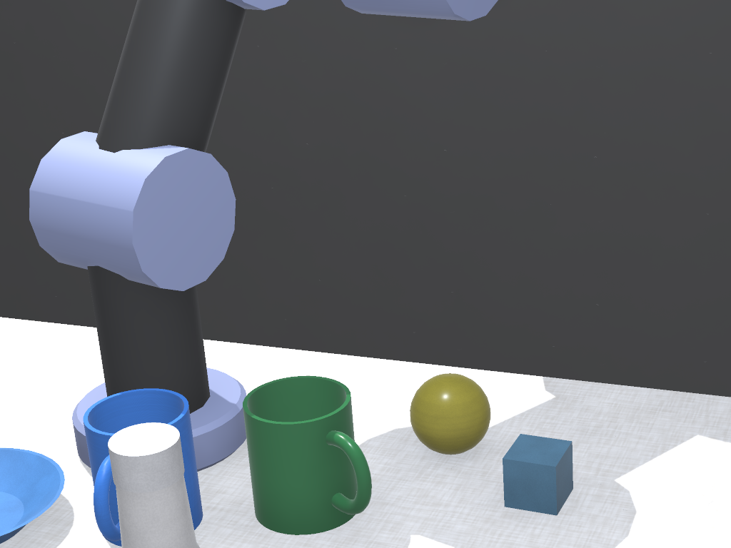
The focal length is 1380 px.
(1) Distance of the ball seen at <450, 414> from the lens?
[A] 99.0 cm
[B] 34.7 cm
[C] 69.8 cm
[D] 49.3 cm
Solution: A
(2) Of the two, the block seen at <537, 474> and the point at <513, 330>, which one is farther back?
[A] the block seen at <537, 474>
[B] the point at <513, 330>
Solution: B
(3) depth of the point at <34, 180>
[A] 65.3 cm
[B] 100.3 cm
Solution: B
